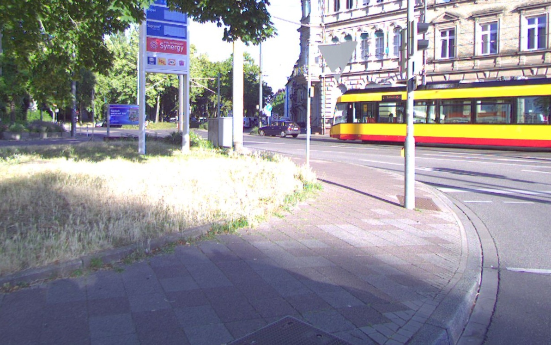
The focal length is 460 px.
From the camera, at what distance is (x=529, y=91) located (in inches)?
875

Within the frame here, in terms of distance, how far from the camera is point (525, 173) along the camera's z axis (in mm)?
13116

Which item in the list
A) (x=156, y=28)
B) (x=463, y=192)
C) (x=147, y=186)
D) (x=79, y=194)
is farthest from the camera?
(x=156, y=28)

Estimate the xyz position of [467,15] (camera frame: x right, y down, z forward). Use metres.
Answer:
(12.69, -10.13, 31.48)

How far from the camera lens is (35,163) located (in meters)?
10.2

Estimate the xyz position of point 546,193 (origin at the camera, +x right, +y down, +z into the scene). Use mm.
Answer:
(5403, 356, 10064)

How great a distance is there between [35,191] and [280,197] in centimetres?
375

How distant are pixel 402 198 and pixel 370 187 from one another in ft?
3.01

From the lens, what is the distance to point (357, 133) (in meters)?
28.7

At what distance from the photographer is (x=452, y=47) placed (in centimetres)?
3301

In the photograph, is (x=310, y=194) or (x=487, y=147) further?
(x=487, y=147)

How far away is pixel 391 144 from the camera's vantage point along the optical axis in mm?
26111

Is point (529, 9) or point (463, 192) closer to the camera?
point (463, 192)

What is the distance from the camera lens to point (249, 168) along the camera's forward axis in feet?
34.5

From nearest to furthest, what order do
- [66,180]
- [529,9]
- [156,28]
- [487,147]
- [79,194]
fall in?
[79,194] → [66,180] → [156,28] → [487,147] → [529,9]

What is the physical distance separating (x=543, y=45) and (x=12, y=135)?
31389 mm

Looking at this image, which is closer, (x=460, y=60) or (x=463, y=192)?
(x=463, y=192)

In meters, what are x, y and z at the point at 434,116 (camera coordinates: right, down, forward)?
(8.37, -2.90, 25.44)

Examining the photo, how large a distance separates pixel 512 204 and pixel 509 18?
25445 mm

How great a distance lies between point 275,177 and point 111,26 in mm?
4563

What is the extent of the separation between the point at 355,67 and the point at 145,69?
26348mm

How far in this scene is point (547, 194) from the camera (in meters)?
9.93

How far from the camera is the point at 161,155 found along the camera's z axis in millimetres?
13124
